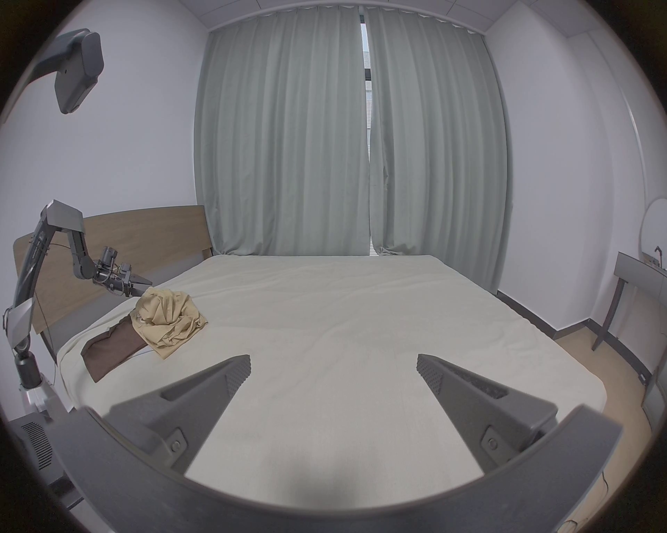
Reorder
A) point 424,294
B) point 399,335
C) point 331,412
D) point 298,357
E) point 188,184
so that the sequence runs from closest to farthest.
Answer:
point 331,412 < point 298,357 < point 399,335 < point 424,294 < point 188,184

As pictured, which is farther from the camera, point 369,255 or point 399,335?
point 369,255

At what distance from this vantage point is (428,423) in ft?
0.820

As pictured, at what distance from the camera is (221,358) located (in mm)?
426

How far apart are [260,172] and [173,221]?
0.764 metres

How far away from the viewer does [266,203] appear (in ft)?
4.513

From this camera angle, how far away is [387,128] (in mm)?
1122

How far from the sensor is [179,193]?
3.734 feet

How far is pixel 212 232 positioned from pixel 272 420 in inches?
63.79

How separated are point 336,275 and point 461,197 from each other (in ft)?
3.951

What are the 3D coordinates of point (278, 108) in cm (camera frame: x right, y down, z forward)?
(-43.5, -126.4, 111.3)

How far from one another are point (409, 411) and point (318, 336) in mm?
322

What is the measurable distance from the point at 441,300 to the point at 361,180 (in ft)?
3.320

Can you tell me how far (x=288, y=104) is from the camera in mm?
1079

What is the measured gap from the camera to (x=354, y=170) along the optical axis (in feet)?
4.161

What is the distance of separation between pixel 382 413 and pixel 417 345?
0.785 ft

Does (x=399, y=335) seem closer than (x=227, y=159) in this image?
Yes

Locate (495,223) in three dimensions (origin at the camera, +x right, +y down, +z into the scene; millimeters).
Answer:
(1434, -381, 1236)

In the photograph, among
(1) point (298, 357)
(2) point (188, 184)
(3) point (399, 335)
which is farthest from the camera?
(2) point (188, 184)

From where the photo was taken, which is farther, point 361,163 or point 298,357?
point 361,163

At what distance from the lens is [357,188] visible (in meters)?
1.304

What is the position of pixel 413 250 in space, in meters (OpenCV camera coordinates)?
(0.670, -0.137, 1.425)

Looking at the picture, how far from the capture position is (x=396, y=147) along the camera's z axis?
45.02 inches
